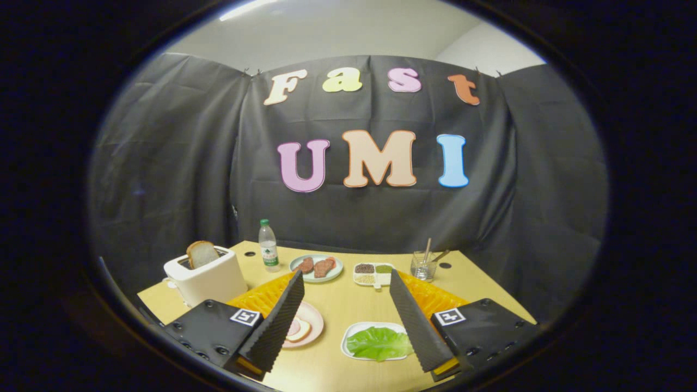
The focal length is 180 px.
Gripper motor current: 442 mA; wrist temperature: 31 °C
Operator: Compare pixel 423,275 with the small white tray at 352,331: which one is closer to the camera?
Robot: It looks like the small white tray at 352,331 is nearer.
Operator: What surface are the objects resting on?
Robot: They are on a light wood-coloured table.
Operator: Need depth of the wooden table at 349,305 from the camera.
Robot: It's roughly 0.431 meters from the lens.
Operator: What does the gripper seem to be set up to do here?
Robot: It seems to be set up to prepare food, perhaps a sandwich.
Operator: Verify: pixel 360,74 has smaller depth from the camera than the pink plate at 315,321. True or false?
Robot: false
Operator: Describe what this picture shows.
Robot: A two-fingered gripper reaches over a light wood-coloured table with a toaster holding bread, a bottle, plates of food and a glass, in front of black curtains with colourful letters.
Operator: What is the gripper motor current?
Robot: 442 mA
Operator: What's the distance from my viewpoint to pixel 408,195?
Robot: Estimated at 0.892 meters.
